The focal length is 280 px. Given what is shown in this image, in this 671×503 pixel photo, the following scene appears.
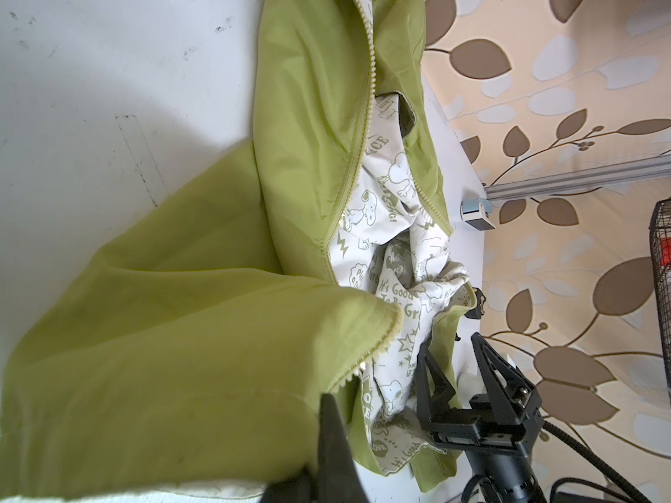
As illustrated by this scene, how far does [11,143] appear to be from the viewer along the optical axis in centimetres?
13.5

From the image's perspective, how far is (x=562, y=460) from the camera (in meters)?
0.644

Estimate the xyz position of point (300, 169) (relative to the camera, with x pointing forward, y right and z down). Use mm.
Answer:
(253, -33, -69)

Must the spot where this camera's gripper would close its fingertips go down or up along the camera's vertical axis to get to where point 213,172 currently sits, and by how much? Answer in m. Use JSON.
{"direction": "up", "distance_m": 0.109}

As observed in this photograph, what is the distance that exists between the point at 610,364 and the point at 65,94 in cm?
95.3

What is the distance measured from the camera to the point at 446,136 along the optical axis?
2.090ft

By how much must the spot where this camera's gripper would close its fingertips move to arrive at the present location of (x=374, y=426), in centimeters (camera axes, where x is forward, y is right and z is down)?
(26.2, 5.6, 15.5)

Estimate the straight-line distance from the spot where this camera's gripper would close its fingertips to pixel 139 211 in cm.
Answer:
16.9

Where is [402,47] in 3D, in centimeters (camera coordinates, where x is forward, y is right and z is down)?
(35.8, 8.2, -23.9)

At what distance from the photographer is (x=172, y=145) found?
0.197 metres

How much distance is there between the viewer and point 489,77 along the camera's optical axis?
577 mm

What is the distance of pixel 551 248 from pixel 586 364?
27.0 cm

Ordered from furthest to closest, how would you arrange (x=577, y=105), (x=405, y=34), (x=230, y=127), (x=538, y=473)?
(x=538, y=473) → (x=577, y=105) → (x=405, y=34) → (x=230, y=127)

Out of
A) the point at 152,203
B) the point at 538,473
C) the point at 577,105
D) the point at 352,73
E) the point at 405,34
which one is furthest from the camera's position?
the point at 538,473

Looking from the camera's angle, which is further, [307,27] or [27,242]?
[307,27]

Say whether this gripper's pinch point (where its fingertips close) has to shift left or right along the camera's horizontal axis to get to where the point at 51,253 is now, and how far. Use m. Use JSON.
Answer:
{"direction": "left", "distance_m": 0.151}

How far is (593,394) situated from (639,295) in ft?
0.737

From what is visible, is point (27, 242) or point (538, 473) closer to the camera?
point (27, 242)

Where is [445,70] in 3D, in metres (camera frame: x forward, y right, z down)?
(0.575, 0.216, -0.336)

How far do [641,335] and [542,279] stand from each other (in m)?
0.194

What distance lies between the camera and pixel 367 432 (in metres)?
0.308

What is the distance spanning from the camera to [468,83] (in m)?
0.595

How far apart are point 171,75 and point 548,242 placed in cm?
91.4

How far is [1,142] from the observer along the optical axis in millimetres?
132

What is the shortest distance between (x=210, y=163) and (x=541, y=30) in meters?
0.584

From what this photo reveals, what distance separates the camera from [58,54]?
0.495ft

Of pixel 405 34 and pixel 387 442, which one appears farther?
pixel 405 34
